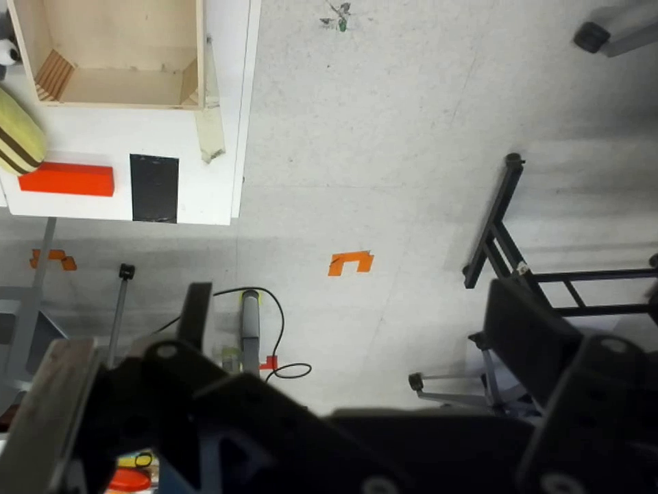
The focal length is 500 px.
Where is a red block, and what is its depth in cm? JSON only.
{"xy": [68, 179], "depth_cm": 49.0}
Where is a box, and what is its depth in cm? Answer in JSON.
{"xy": [118, 40], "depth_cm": 41.5}
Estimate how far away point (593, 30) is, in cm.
117.0
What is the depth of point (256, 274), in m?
1.717
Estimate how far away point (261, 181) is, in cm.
148.0
